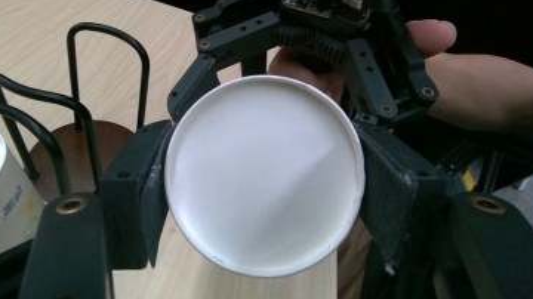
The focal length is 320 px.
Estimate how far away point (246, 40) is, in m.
0.18
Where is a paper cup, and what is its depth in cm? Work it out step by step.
Pixel: (265, 178)
Endpoints: (265, 76), (265, 276)
Size in pixels = 276 − 76 = 200 px
True size ≈ 5.2 cm
Depth = focal length × true size / size in pixels = 320 × 5.2 / 200 = 8.3 cm
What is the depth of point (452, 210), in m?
0.07
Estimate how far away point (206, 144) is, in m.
0.09
